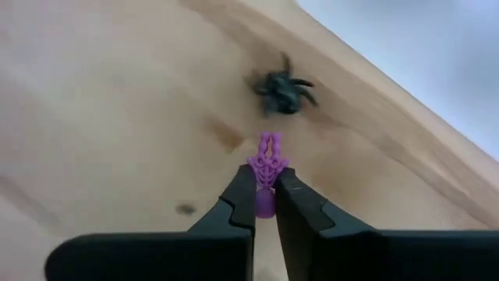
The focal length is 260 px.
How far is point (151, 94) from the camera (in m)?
0.124
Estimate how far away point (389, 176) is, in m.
0.126
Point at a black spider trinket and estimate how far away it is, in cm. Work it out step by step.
Position in the image: (282, 89)
Edge pixels: (266, 73), (298, 111)
Span in the image = √((298 - 266)² + (111 - 73)²) = 50 px
Physical span ≈ 2.5 cm
Distance from the camera = focal length · physical span / span in the image = 260 · 2.5 / 50 = 13.0 cm
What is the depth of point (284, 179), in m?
0.092
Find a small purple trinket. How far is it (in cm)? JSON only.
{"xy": [267, 162], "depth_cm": 10.7}
